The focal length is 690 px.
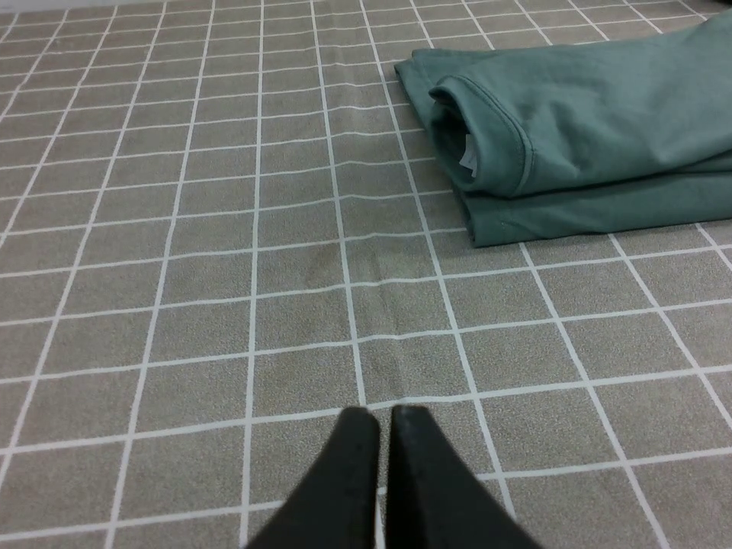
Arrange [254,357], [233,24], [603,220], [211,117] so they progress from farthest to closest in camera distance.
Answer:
[233,24], [211,117], [603,220], [254,357]

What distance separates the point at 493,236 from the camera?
360 millimetres

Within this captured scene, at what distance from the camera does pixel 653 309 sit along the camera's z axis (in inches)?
12.67

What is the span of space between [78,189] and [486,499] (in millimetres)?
394

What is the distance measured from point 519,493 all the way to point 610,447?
0.141ft

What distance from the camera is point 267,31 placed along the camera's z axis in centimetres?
60.1

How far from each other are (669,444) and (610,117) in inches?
7.34

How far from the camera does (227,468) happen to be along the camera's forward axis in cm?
26.6

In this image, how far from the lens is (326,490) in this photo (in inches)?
3.37

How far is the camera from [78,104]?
50.8 centimetres

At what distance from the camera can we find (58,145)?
1.516ft

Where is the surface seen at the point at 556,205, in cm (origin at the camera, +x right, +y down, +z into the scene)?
(10.0, -3.6, 36.3)

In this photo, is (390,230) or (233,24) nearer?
(390,230)

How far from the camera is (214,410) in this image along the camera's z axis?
0.943 ft

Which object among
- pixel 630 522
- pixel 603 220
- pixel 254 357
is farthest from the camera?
pixel 603 220

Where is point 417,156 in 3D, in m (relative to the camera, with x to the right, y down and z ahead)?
(0.033, -0.075, 0.436)

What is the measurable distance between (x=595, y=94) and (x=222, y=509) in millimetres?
300

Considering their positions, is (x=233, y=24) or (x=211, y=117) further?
(x=233, y=24)

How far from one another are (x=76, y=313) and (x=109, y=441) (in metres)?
0.09

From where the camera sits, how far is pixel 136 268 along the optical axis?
36.2 cm

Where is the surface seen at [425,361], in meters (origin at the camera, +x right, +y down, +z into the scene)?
(0.026, 0.038, 0.303)

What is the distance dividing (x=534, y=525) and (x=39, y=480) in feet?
0.61

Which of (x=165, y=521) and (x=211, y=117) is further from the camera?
(x=211, y=117)
